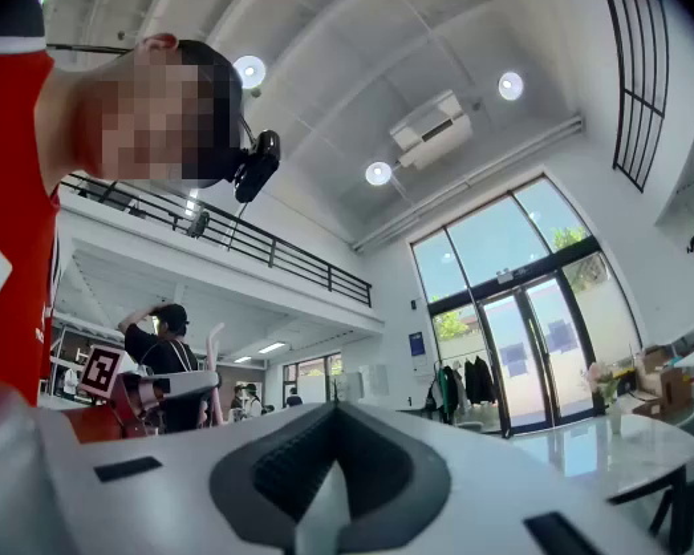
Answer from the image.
As for point <520, 311> and point <392, 274>, the farther away is point <392, 274>.
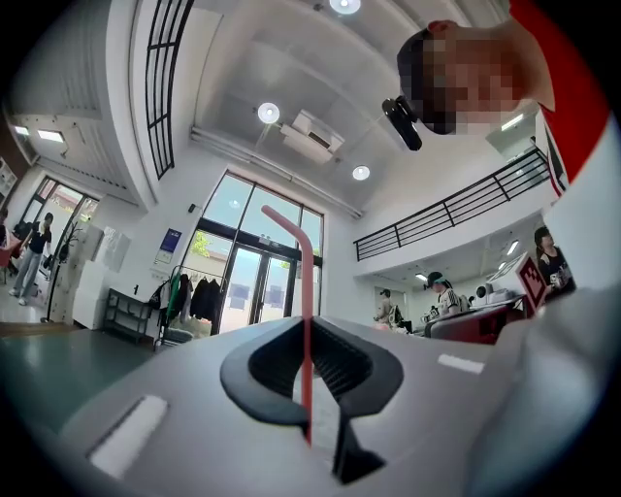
As for point <426, 150> and point <192, 325>, the farther away is point <426, 150>.
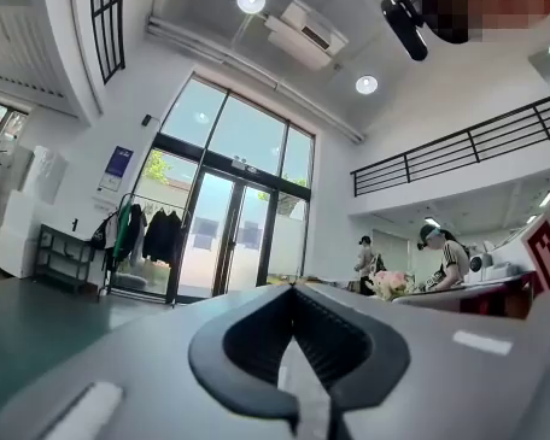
As for point <152, 64> and point <224, 54>, the farther away is point <224, 54>.
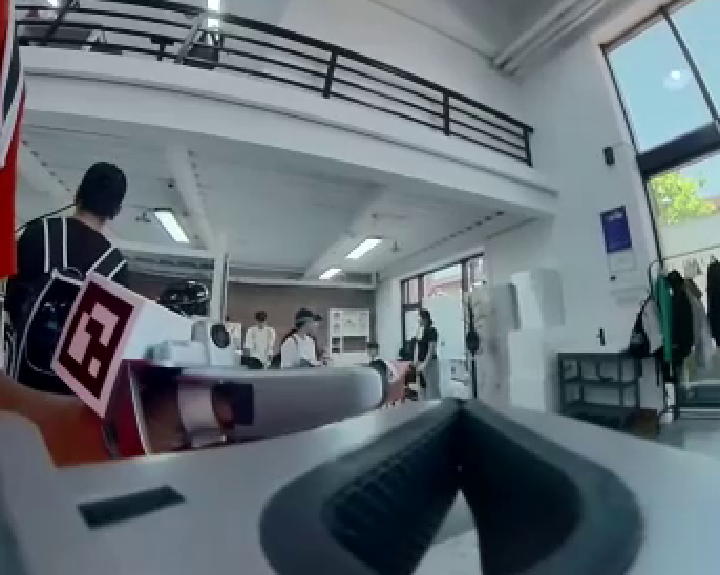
As for point <695, 17> and point <469, 252>, the farther away is point <469, 252>.
